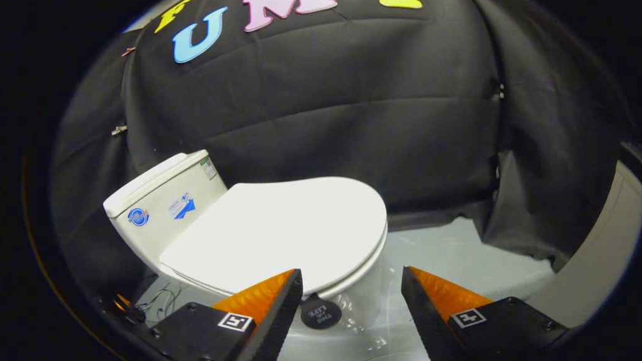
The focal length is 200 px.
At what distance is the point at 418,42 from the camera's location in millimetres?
490

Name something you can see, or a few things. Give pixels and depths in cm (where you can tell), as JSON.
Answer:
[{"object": "tank", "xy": [163, 203]}, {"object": "glossy pale floor", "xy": [447, 250], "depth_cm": 65.4}]

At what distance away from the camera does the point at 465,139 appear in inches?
24.89

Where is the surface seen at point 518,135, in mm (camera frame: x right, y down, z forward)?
(699, -205, 465)

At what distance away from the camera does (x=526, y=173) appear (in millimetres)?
460

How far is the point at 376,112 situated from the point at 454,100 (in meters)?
0.30

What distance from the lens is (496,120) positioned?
1.831ft

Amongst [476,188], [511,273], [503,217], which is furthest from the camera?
[476,188]

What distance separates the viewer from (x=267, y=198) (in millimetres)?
466

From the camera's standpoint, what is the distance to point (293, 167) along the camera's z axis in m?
0.79

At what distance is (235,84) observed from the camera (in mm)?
660

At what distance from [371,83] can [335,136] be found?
0.823 ft

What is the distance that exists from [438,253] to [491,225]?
309mm

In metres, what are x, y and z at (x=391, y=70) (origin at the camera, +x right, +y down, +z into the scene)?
(0.218, -0.432, 0.568)

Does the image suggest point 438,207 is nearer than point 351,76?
No

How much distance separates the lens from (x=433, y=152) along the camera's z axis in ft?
2.24

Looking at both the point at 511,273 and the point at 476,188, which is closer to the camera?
the point at 511,273

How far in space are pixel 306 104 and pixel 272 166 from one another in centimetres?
30.1
